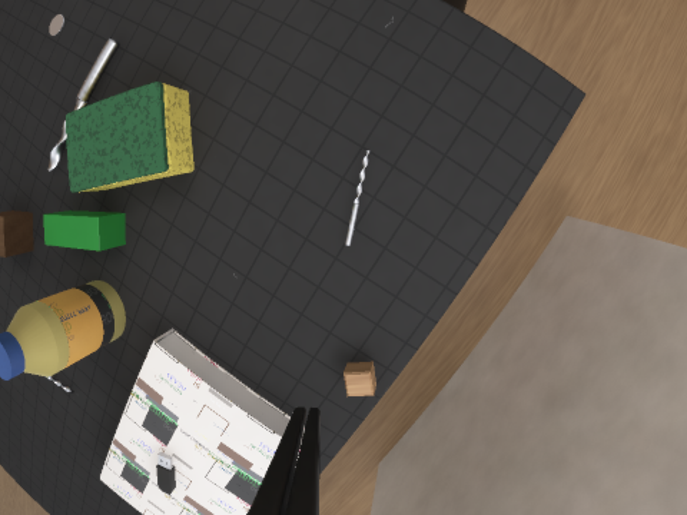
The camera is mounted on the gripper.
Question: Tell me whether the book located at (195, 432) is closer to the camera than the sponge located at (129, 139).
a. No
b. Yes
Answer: a. No

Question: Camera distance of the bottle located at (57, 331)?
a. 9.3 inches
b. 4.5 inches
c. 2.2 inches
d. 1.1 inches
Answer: a. 9.3 inches

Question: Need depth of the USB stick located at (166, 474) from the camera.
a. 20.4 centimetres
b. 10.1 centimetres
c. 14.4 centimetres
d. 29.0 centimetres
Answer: d. 29.0 centimetres

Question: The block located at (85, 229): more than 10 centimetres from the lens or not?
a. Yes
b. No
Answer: a. Yes

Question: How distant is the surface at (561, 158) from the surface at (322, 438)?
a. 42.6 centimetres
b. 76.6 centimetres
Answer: b. 76.6 centimetres

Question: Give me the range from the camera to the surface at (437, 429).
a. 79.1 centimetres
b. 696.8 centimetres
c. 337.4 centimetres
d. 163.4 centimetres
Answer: a. 79.1 centimetres

